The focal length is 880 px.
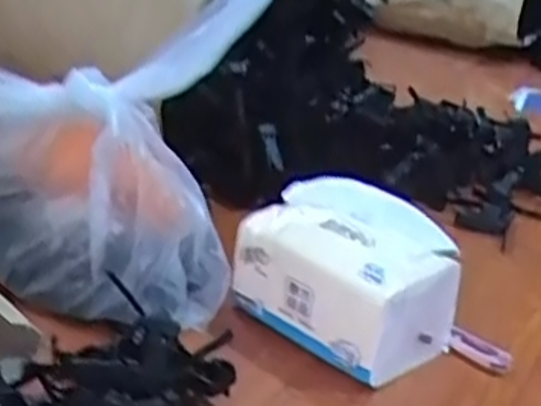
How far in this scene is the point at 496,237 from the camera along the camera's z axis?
0.784 metres

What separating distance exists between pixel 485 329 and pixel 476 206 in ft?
0.725

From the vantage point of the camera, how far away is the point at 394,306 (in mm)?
536

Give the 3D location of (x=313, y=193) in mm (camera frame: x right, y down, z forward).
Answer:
(30, -6, 620)

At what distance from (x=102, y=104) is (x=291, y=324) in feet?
0.649

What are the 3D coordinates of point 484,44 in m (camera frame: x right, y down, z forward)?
(0.351, -0.259, 1.454)

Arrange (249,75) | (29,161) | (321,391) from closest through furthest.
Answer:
(321,391), (29,161), (249,75)

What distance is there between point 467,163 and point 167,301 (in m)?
0.448

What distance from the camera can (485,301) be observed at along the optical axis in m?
0.655

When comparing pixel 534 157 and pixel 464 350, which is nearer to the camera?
pixel 464 350

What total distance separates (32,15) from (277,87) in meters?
0.244

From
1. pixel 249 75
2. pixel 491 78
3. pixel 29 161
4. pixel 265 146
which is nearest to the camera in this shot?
pixel 29 161

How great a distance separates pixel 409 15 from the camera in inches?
57.65

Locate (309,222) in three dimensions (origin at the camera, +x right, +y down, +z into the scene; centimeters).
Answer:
(2.6, 1.3, 59.6)

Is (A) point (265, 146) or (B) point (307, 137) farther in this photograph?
(B) point (307, 137)

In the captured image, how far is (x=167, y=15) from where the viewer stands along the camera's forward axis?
75.7 cm

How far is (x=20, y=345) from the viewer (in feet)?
1.739

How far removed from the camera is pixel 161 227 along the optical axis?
23.59 inches

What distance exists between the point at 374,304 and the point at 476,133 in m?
0.407

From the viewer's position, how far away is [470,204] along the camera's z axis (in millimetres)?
833

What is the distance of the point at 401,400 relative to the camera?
1.882 ft

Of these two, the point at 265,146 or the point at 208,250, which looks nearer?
the point at 208,250

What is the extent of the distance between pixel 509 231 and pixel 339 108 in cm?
21.9
